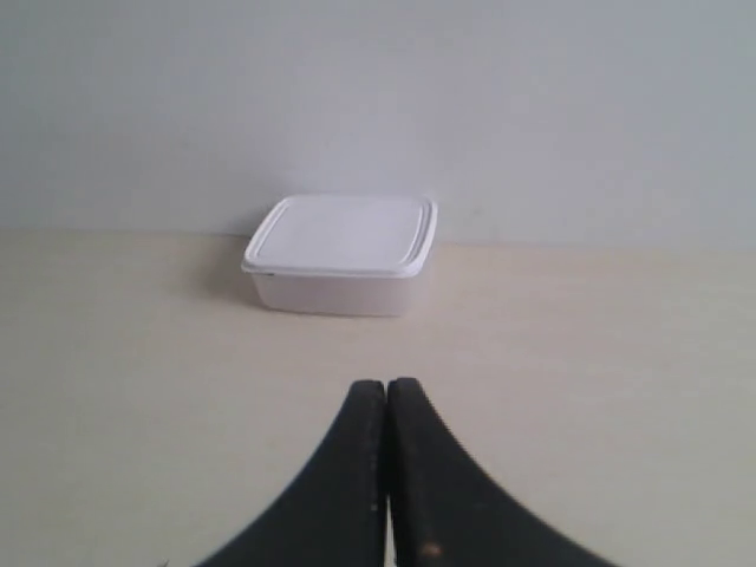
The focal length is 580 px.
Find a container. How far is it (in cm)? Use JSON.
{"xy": [344, 251], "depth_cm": 57.2}
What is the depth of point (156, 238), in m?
0.76
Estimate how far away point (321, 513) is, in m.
0.07
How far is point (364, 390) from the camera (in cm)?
11.1
